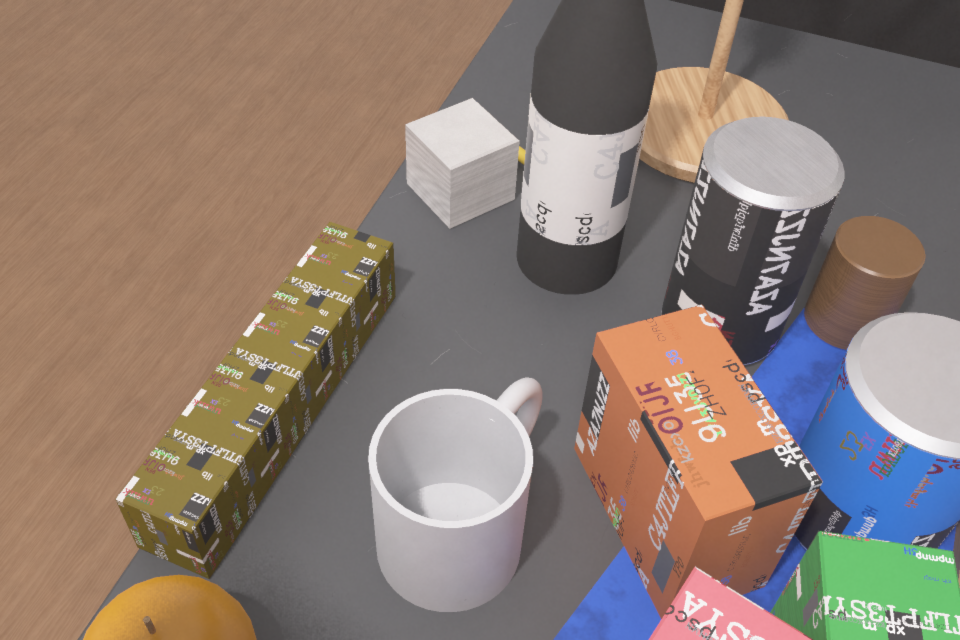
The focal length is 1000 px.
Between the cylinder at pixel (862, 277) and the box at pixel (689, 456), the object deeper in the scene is the cylinder.
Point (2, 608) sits 120.4cm from the camera.
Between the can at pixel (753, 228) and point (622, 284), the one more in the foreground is the can at pixel (753, 228).
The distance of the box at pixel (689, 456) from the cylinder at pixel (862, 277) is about 18.1cm.
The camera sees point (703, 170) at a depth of 47.2cm.
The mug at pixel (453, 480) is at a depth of 48.1cm.
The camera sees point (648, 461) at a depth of 41.3cm.
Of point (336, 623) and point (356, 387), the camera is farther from point (356, 387).
